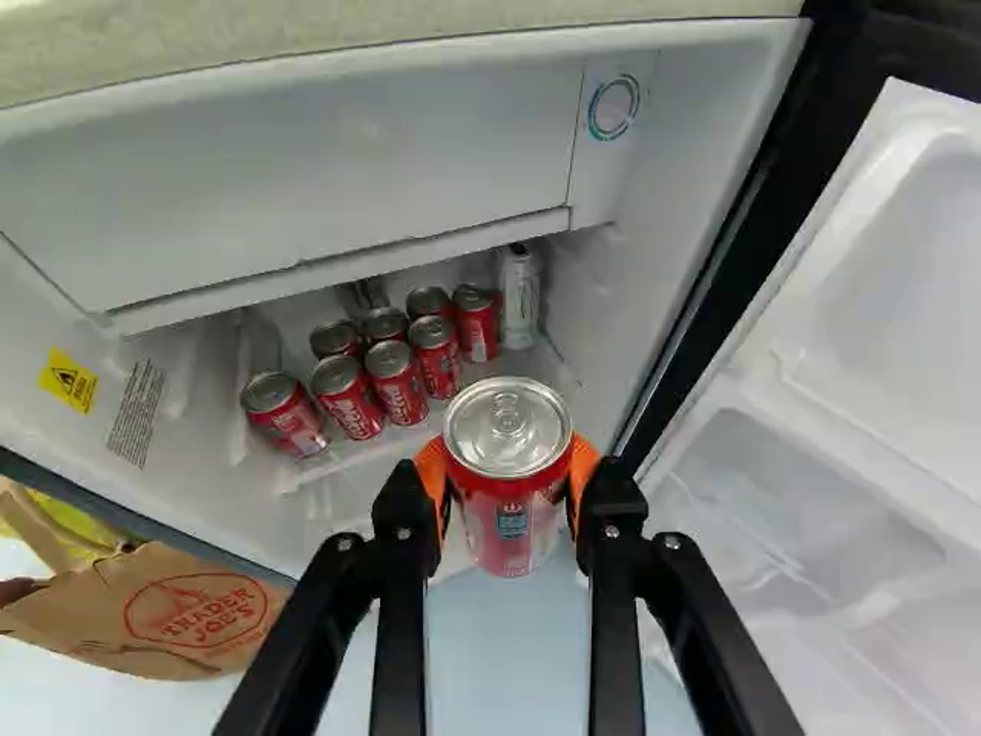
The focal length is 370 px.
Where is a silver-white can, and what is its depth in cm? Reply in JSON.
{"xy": [521, 295], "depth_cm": 46.6}
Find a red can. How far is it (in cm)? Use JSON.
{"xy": [509, 514], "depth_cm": 15.0}
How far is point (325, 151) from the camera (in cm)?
19.7
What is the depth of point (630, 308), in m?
0.347
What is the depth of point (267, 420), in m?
0.372
